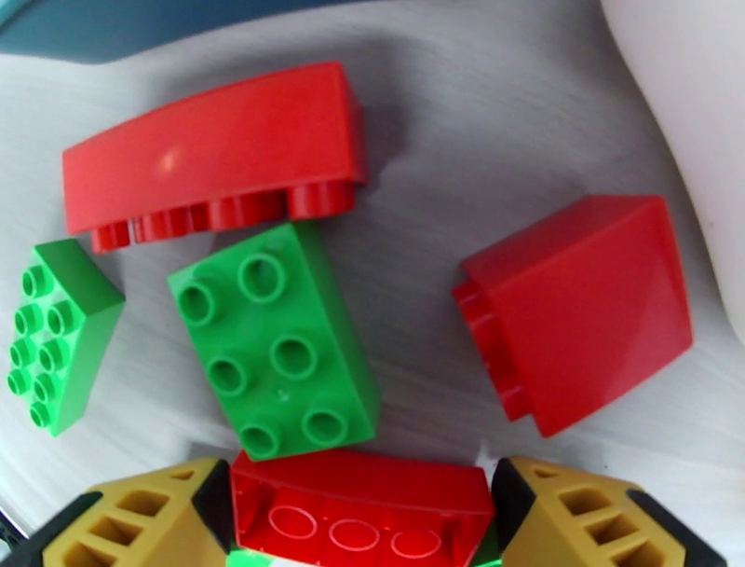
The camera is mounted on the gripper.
Input: To keep the long red lego at (250, 152) in the shot while discarding one half, right or left, which half goes?
Output: right
Input: If the left and right halves of the photo were swapped, would the long red lego at (250, 152) end up in the right half?
Output: yes
